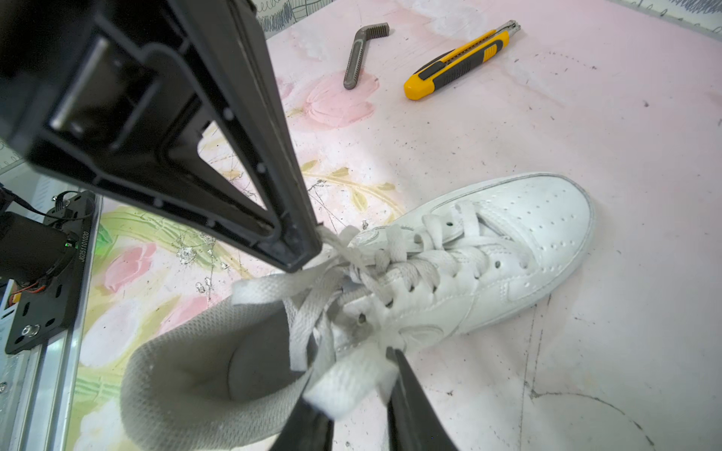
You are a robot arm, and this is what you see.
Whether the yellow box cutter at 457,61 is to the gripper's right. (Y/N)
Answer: Y
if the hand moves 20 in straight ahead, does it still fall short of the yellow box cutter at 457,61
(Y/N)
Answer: N
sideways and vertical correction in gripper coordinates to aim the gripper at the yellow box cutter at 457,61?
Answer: right 4.5 in / up 4.4 in
